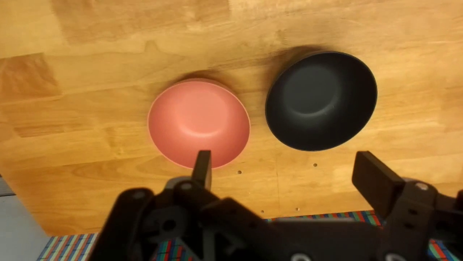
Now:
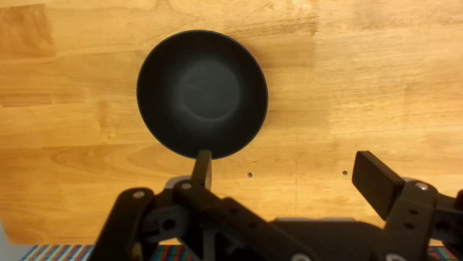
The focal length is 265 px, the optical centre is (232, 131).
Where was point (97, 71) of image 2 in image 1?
[100, 104]
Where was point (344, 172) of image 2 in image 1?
[315, 164]
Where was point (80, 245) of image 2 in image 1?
hidden
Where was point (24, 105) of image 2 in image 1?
[41, 135]
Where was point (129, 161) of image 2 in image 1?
[139, 170]
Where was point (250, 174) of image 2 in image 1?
[240, 172]
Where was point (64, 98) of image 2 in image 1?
[75, 127]
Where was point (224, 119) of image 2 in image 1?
[215, 135]
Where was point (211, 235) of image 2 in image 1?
on the gripper
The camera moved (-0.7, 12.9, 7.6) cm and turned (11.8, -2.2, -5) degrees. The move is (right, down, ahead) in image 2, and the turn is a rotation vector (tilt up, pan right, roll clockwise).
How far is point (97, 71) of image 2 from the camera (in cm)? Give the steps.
Same point in image 1: (100, 104)
Lens distortion: small
Without the rotation = (100, 104) rotated by (-11.8, 2.2, 5) degrees = (113, 148)
Shift in y = 148 − 71 = 77 px
Pixels from centre = 148 − 131 = 17 px
Depth = (focal length × move down − pixels from centre × move ahead) / shift = (265 × 12.9 − 17 × 7.6) / 77 = (3418.5 − 129.2) / 77 = 3289.3 / 77 = 42.7 cm
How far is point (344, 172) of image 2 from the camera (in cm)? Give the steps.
Same point in image 1: (315, 164)
Lens distortion: small
Without the rotation = (315, 164) rotated by (-11.8, 2.2, 5) degrees = (325, 231)
Shift in y = 231 − 172 = 59 px
Pixels from centre = 231 − 131 = 100 px
Depth = (focal length × move down − pixels from centre × move ahead) / shift = (265 × 12.9 − 100 × 7.6) / 59 = (3418.5 − 760) / 59 = 2658.5 / 59 = 45.1 cm
